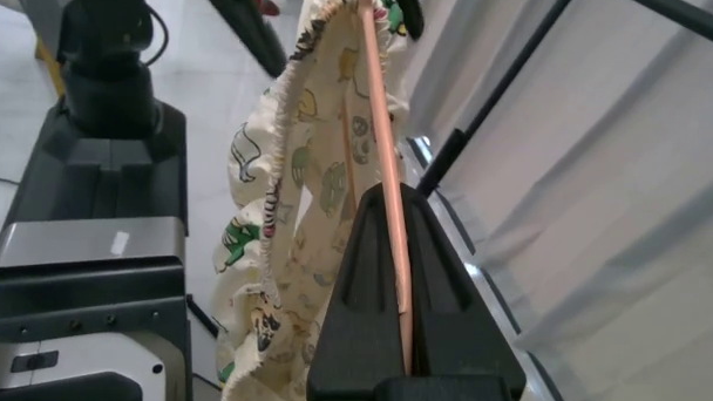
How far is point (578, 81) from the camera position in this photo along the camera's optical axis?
4.596ft

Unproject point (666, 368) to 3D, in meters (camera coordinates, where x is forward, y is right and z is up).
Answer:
(1.110, 0.925, -0.502)

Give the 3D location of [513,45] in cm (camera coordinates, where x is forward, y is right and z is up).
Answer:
(163.5, 67.3, 67.0)

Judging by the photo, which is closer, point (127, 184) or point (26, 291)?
point (26, 291)

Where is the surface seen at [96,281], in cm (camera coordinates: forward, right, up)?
(34.1, -23.5, -7.4)

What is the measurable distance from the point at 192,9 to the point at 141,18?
7.996 ft

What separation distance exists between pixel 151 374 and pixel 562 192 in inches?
58.92

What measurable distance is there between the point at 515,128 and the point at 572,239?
20.98 inches

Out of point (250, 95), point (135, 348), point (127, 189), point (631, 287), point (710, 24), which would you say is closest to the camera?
point (135, 348)

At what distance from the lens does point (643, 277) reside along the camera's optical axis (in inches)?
46.30

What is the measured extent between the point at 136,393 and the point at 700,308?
1380 millimetres

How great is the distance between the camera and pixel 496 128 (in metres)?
1.74

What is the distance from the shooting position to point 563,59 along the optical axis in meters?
1.47

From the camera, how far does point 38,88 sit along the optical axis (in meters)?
1.44

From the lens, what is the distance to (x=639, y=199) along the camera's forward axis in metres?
1.20

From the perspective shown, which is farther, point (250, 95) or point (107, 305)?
point (250, 95)

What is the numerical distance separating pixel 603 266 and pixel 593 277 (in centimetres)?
4.8

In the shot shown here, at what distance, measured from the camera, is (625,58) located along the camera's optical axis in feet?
4.13

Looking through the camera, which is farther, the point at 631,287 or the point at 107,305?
the point at 631,287

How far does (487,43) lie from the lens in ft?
5.79

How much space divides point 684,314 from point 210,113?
1909 mm

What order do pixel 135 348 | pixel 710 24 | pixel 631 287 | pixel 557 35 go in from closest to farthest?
pixel 135 348
pixel 710 24
pixel 631 287
pixel 557 35

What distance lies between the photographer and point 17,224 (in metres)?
0.35
